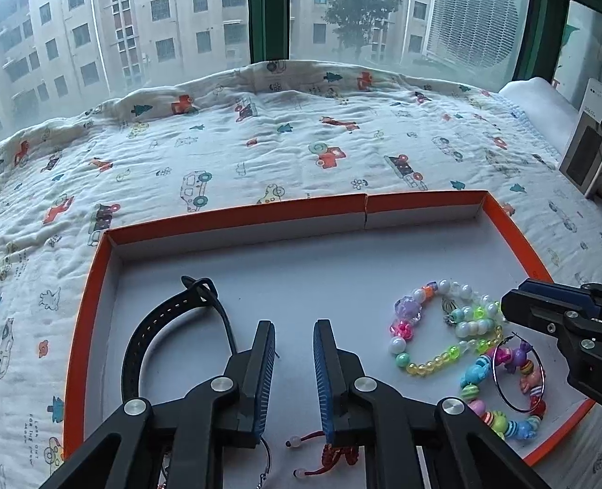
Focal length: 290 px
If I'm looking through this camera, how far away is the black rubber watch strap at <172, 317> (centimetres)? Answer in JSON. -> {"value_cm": 15.4}
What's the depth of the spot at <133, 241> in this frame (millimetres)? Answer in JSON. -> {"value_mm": 176}
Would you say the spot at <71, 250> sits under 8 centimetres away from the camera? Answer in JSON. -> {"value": false}
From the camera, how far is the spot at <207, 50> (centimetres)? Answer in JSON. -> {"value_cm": 34.0}
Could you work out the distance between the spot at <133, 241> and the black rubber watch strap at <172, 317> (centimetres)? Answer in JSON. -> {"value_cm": 6.4}
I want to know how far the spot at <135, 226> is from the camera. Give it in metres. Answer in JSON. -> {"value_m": 0.171}
